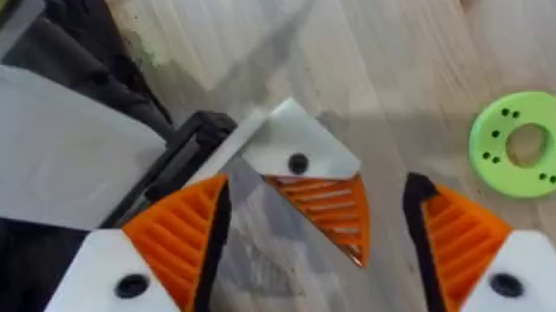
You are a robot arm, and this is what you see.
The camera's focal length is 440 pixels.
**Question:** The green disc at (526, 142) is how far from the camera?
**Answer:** around 14.2 in

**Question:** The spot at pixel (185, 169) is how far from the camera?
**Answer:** around 8.3 in

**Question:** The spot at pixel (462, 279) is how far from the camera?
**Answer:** around 4.9 in

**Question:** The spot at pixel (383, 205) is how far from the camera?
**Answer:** around 15.4 in

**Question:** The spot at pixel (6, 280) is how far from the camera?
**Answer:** around 55.9 in

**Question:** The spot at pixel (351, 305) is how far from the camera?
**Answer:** around 15.9 in

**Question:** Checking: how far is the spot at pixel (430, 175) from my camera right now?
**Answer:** around 14.9 in

